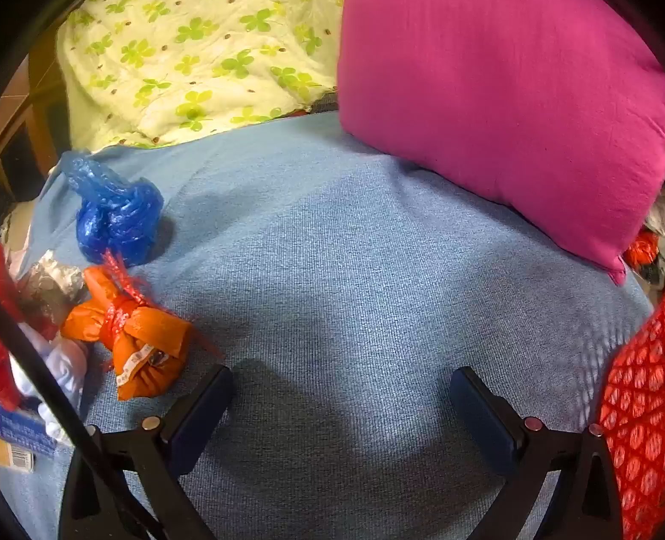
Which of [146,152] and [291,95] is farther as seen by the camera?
[291,95]

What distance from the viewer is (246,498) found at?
0.198ft

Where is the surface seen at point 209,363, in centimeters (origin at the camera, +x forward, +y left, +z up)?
(9.7, 5.2, -3.9)

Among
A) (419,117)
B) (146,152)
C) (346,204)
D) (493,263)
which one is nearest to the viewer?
(493,263)

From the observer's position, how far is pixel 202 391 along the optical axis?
72mm

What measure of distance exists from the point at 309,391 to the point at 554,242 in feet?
0.684

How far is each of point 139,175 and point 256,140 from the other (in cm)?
23.0

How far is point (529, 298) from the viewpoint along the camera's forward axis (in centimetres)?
11.0

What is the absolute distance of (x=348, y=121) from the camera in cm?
29.7

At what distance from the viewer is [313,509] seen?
0.058m

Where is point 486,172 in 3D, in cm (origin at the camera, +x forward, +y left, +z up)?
(18.0, -12.6, 8.4)

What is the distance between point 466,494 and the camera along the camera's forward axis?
0.182ft

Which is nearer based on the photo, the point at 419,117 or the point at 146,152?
the point at 419,117

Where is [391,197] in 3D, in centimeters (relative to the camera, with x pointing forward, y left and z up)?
(16.9, -3.9, 4.9)

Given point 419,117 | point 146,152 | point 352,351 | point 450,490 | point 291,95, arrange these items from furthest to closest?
point 291,95 > point 146,152 > point 419,117 > point 352,351 > point 450,490

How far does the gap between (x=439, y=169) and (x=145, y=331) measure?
0.252 metres

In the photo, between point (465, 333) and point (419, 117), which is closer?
point (465, 333)

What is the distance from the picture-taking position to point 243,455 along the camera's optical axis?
0.072m

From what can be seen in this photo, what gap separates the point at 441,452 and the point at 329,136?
33.4 centimetres

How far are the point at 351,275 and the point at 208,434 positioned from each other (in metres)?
0.093

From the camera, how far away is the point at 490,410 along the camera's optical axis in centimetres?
6.0

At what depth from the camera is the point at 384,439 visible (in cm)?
7.5

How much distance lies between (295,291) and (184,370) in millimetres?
63
